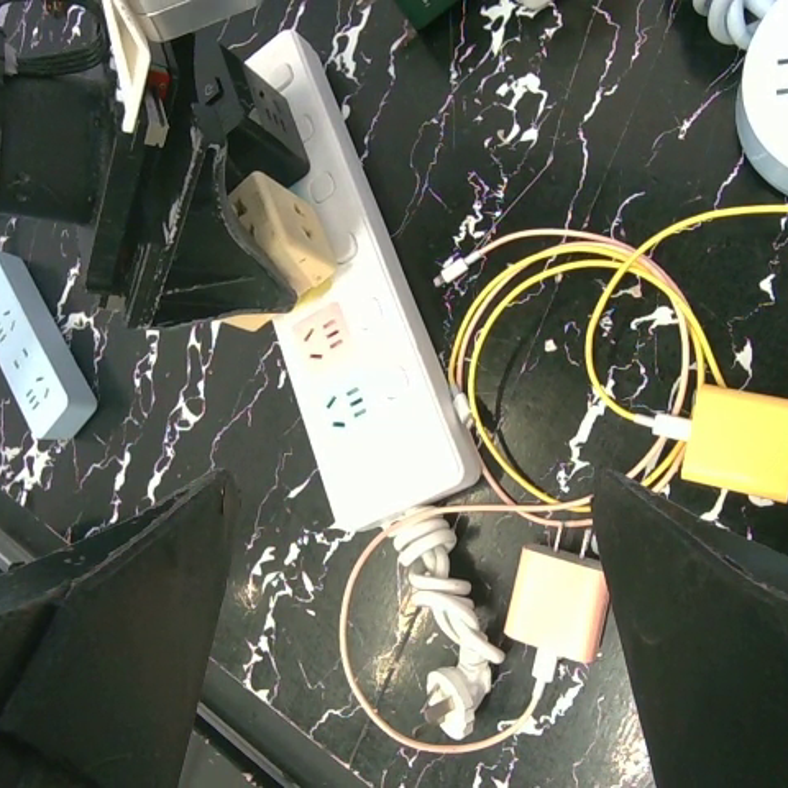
- Please estimate how far the white power strip at (x=394, y=450) lies ahead of the gripper tips along its pointing axis. (Unit: meters)
- 0.111 meters
- How far left or right should I steer the arm to line up with the white power strip at (x=394, y=450), in meters?
- left: 0.012 meters
